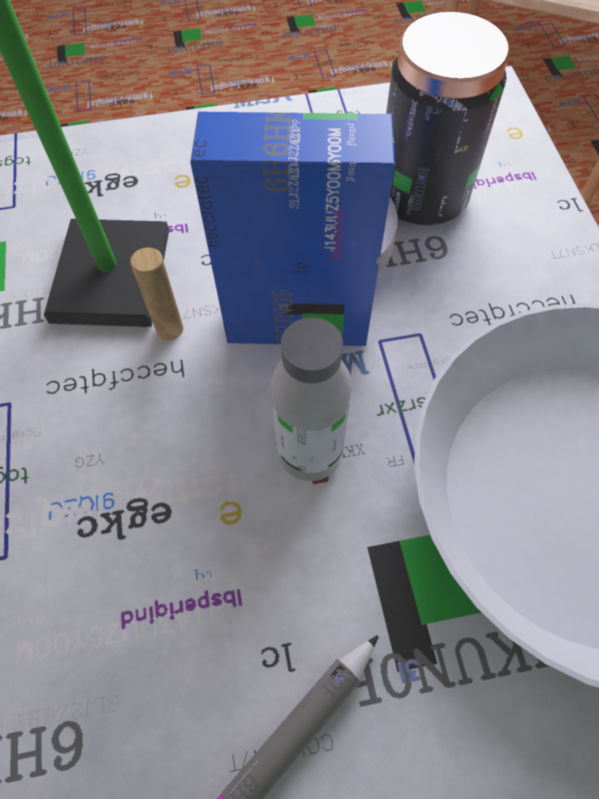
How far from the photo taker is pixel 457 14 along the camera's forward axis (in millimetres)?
426

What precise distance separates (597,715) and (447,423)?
0.603 ft

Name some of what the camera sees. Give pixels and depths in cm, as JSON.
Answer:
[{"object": "box", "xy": [293, 217], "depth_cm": 34.5}, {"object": "cylinder", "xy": [157, 292], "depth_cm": 41.3}]

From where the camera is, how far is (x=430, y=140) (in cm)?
43.4

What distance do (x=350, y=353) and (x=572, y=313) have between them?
151mm

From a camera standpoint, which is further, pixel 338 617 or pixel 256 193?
pixel 338 617

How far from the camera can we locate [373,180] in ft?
1.051

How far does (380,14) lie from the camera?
181.7cm

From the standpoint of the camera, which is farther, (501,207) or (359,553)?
(501,207)

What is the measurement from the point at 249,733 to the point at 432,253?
1.182 ft

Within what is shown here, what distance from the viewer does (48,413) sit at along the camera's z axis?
1.433 ft

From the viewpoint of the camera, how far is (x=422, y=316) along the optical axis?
0.472 meters

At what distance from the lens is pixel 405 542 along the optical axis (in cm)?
39.3

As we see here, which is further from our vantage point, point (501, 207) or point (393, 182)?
point (501, 207)

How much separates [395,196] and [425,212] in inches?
1.04

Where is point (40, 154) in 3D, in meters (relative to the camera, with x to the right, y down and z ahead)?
(-0.227, -0.215, 0.554)

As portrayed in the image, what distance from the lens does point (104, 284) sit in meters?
0.469

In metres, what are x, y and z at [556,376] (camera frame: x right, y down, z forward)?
(0.180, -0.016, 0.442)
